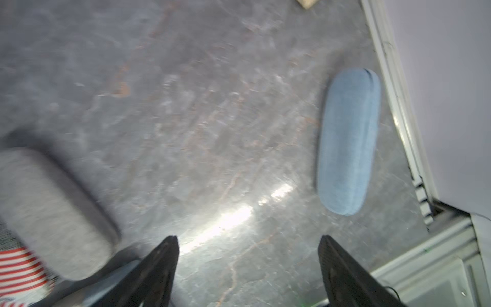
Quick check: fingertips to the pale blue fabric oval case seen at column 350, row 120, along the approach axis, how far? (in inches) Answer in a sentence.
Along the gripper's pointing direction, the pale blue fabric oval case seen at column 350, row 120 lies ahead of the fingertips by 4.9 in.
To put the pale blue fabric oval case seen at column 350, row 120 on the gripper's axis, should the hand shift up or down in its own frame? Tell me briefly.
Move up.
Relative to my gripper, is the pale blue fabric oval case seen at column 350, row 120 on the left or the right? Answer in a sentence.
With the gripper as reference, the pale blue fabric oval case seen at column 350, row 120 sits to the right.
